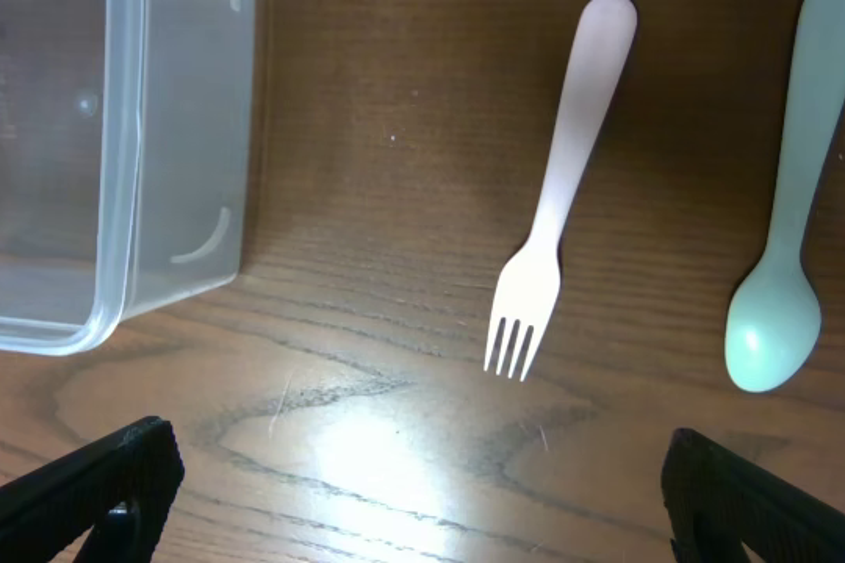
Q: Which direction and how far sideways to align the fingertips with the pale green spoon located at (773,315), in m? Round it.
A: Right 0.14 meters
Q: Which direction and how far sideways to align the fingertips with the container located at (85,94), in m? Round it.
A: Left 0.16 meters
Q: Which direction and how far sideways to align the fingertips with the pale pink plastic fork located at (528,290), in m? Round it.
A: Right 0.05 meters
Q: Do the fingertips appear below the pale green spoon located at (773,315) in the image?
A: Yes
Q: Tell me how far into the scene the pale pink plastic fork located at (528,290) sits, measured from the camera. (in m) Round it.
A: Approx. 0.22 meters
